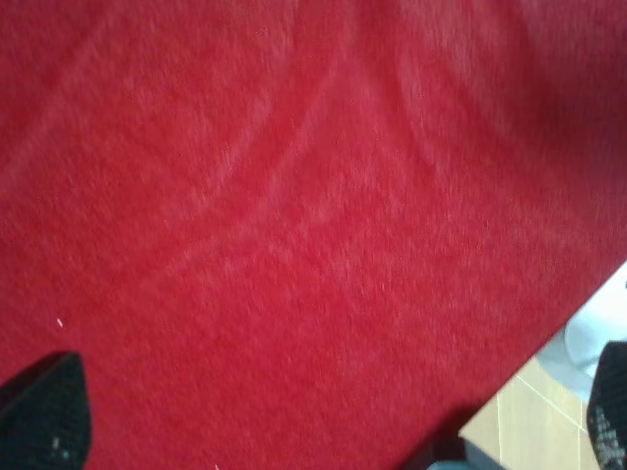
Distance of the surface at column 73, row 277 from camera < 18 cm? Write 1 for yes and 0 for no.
0
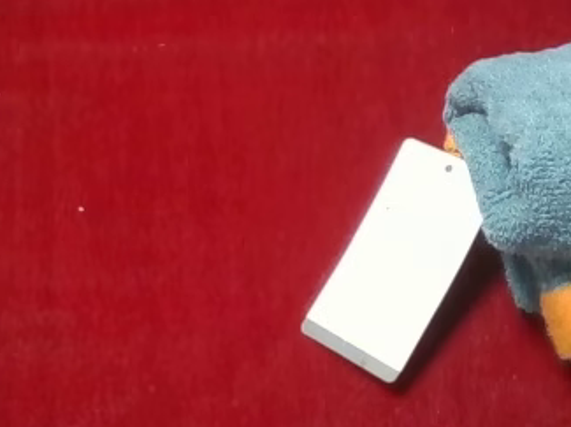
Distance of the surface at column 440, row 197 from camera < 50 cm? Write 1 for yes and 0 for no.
1
